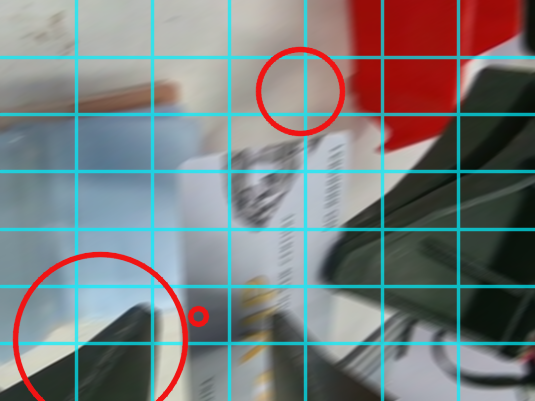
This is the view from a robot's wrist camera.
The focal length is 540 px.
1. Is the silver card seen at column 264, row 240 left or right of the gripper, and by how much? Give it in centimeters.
1.5 to the right
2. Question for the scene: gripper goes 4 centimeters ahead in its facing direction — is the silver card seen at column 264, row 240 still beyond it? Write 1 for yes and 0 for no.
0
